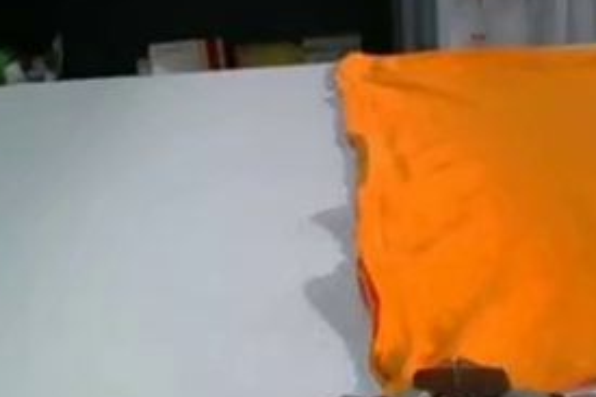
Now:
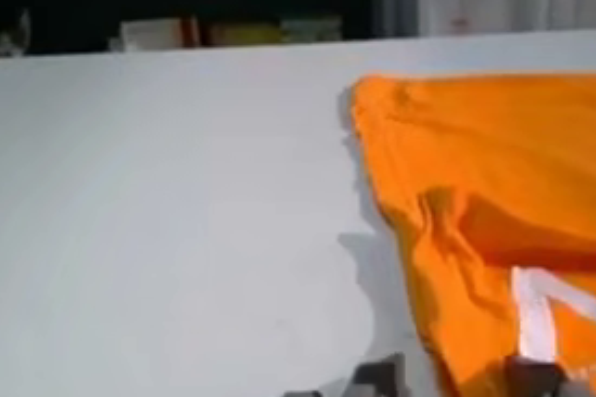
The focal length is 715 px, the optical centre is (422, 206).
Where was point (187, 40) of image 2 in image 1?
[213, 60]
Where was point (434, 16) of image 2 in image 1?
[454, 31]
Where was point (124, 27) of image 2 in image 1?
[152, 49]
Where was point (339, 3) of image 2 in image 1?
[359, 21]
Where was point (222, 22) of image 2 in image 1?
[245, 43]
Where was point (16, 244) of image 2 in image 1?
[45, 260]
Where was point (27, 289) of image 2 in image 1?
[54, 303]
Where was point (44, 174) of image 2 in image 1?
[72, 194]
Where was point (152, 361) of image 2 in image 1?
[170, 369]
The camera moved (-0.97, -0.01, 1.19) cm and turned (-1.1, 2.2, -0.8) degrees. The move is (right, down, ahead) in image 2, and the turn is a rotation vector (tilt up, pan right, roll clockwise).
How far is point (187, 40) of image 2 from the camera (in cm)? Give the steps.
Same point in image 1: (213, 60)
Lens distortion: small
With the camera's turn undone = (213, 60) rotated by (1.1, -2.2, 0.8) degrees = (184, 41)
Parallax in x = 184 − 187 = -3 px, too small to triangulate
Estimated depth ≈ 174.3 cm
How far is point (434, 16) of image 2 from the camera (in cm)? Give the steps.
Same point in image 1: (454, 31)
Lens distortion: small
With the camera's turn undone = (454, 31) rotated by (1.1, -2.2, 0.8) degrees = (429, 17)
Parallax in x = 429 − 434 = -5 px, too small to triangulate
Estimated depth ≈ 155.5 cm
